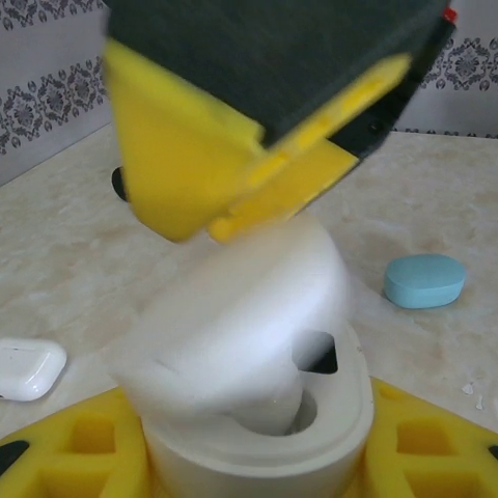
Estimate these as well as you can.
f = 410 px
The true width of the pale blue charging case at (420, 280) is 5.7 cm.
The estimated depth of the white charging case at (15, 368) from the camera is 26.7 cm.
